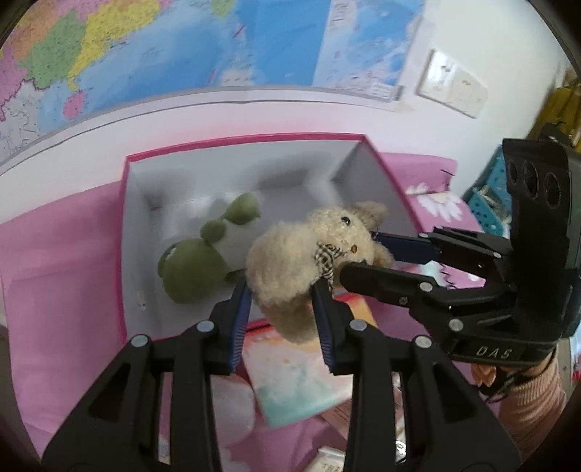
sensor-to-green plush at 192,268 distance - 18.2 centimetres
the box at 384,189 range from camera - 24.2 centimetres
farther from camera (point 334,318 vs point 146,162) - point 146,162
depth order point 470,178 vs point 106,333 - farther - point 470,178
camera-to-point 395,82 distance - 23.5 centimetres
